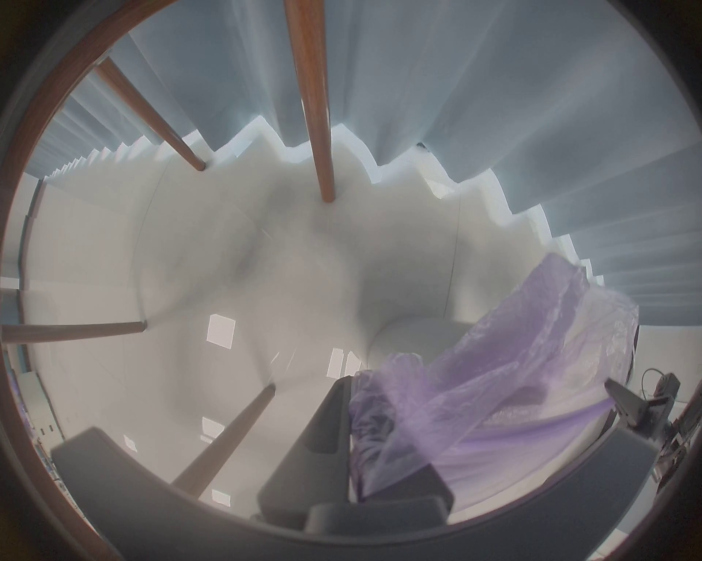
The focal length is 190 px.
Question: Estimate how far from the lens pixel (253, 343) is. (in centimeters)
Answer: Depth: 35.0 centimeters.

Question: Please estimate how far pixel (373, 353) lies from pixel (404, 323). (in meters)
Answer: Just about 0.087 meters.

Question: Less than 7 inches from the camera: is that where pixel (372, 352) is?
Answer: no

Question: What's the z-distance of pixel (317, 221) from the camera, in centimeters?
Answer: 37.8 centimeters or so.

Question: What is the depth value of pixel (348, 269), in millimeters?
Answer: The camera is 377 millimeters from pixel (348, 269).

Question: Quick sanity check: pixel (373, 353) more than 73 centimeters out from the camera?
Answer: no

